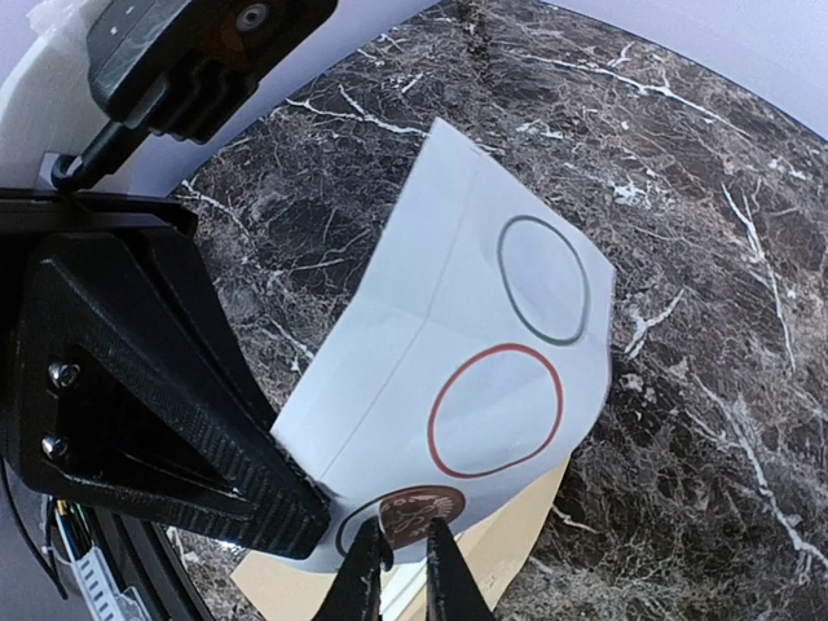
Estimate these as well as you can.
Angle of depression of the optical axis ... 61°
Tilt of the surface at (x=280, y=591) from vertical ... 89°
